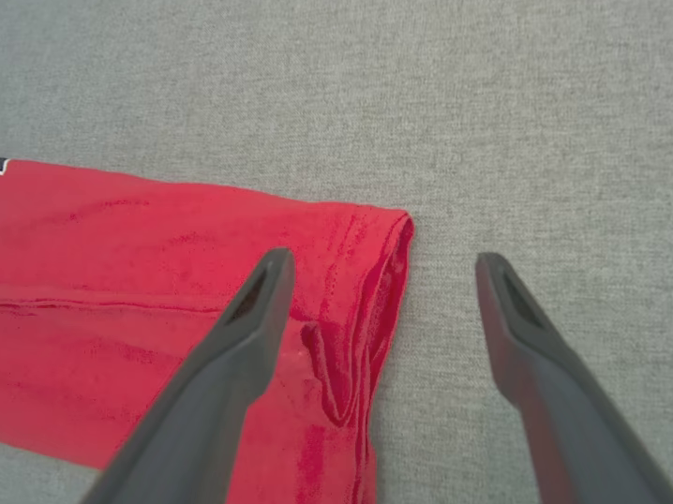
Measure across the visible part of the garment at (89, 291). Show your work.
Actual size ~ 13.7 cm
Opposite edges: (63, 458), (109, 174)
Size in pixels = sqrt((109 - 63)**2 + (458 - 174)**2) = 288 px
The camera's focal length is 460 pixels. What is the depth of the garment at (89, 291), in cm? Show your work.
Distance from the camera = focal length * actual size / size in pixels = 460 * 13.7 / 288 = 21.9 cm
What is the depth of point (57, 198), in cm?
23.3
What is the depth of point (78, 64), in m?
0.273
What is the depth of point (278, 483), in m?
0.174
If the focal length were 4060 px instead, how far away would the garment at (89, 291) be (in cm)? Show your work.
Distance from the camera = focal length * actual size / size in pixels = 4060 * 13.7 / 288 = 193.1 cm
